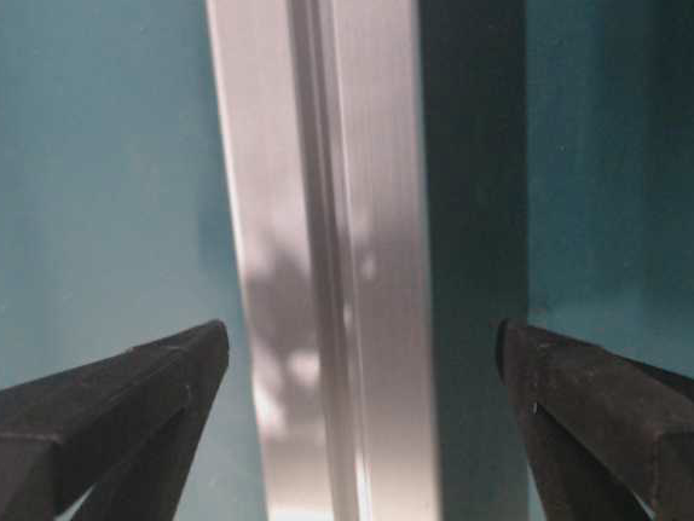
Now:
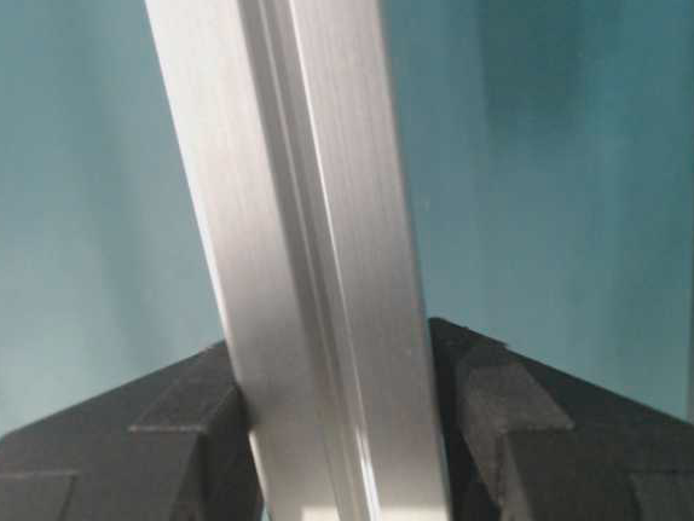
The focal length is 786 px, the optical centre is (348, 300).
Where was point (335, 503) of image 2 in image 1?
moved
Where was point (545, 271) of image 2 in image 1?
out of view
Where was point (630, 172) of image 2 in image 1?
out of view
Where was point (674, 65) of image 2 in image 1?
out of view
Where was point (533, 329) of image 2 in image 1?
out of view
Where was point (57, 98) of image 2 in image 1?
out of view
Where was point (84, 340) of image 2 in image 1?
out of view
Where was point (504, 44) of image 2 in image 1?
out of view
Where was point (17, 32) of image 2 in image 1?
out of view
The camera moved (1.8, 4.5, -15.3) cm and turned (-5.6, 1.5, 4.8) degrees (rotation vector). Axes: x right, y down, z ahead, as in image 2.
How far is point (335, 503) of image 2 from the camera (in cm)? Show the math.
Same point in image 1: it moved, so can't triangulate
Estimated depth ≈ 12.2 cm
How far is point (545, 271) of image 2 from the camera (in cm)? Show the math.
Same point in image 1: out of view, so can't triangulate
Estimated depth ≈ 34.6 cm
